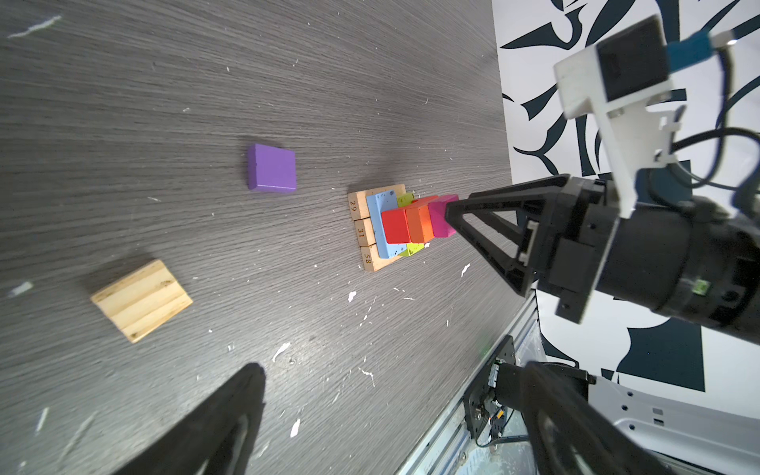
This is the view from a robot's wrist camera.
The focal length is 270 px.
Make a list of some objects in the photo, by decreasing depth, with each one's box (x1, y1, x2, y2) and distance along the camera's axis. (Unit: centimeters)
1. wooden block: [360, 244, 402, 272], 26.2 cm
2. wooden block: [354, 218, 376, 247], 25.8 cm
3. wooden block: [348, 184, 406, 220], 25.4 cm
4. light blue block: [366, 190, 407, 259], 25.2 cm
5. red block: [381, 207, 410, 244], 24.5 cm
6. orange block: [403, 196, 438, 244], 22.4 cm
7. purple block: [247, 144, 296, 193], 19.3 cm
8. wooden block: [91, 260, 192, 343], 13.9 cm

